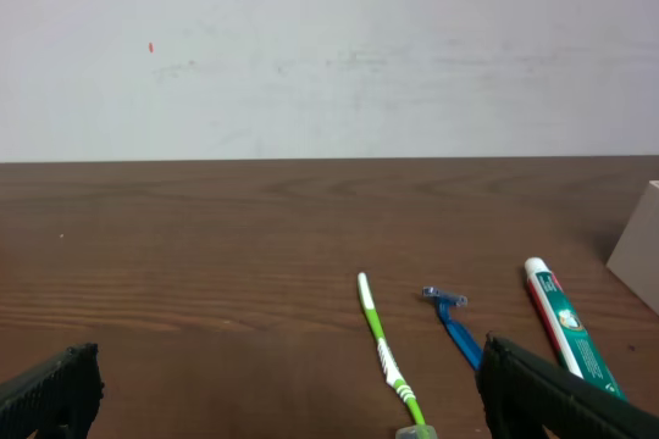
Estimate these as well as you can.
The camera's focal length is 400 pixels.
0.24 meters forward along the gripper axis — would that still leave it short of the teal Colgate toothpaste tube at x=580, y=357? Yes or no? no
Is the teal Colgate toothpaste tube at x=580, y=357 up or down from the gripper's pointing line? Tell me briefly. It's down in the gripper's frame.
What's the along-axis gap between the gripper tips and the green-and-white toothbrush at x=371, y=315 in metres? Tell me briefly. About 0.183 meters, forward only.
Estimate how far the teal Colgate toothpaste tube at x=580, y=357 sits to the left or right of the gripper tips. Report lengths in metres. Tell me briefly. 0.208 meters to the right, approximately.
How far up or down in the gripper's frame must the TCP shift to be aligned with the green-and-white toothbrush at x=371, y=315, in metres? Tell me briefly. Move 0.138 meters down.
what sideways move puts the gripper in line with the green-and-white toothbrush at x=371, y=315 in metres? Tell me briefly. 0.074 meters to the right, approximately.
